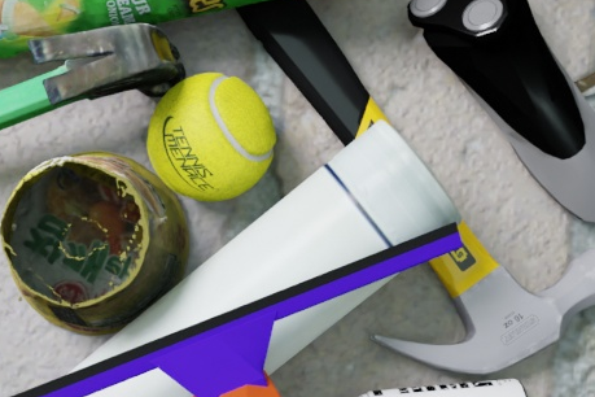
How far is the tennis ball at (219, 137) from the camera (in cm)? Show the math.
Edges: (146, 137), (276, 137)
Physical span ~ 6.7 cm
Span in the image = 276 - 146 = 130 px
Focal length ~ 1190 px
Depth = focal length * physical span / span in the image = 1190 * 6.7 / 130 = 61.3 cm
